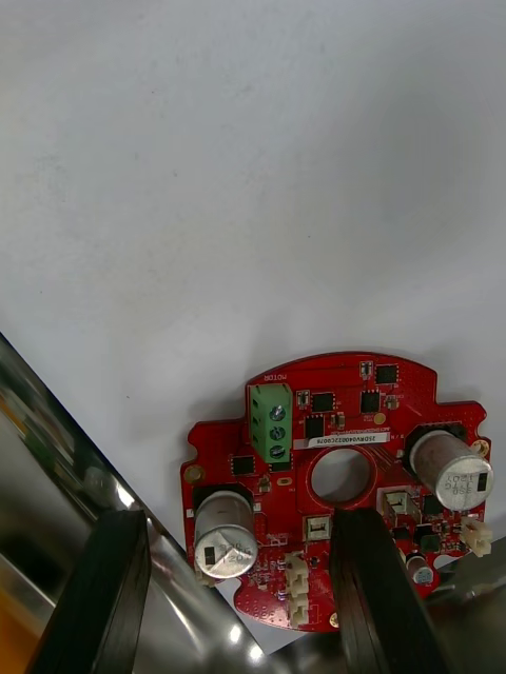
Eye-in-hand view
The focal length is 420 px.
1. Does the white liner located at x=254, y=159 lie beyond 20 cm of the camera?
no
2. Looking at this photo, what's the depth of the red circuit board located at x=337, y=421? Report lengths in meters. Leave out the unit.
0.12
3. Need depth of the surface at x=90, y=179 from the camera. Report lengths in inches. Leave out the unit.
4
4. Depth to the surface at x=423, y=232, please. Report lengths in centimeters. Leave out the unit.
10
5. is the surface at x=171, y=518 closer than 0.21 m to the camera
yes
